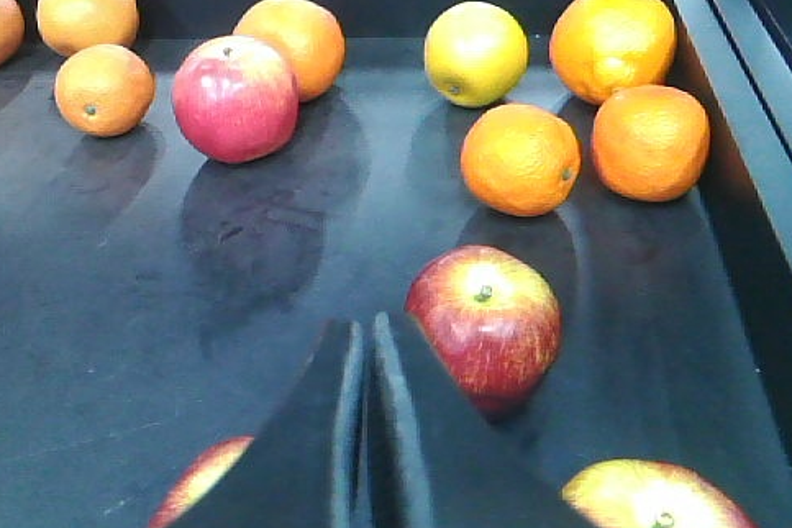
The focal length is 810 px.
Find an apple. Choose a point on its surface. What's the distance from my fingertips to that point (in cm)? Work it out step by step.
Where the fingertips would meet: at (367, 373), depth ≈ 12.0 cm
Apple: at (484, 325), depth ≈ 35.6 cm
Ahead = object depth − fingertip depth = 35.6 − 12.0 = 23.6 cm
Right of the fingertips ≈ 5.2 cm
Down from the fingertips ≈ 3.8 cm
Straight-line distance = √(ahead² + right² + down²) = √(23.6² + 5.2² + 3.8²) = 24.5 cm
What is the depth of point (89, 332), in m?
0.480
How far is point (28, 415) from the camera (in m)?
0.429
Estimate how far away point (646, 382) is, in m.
0.413
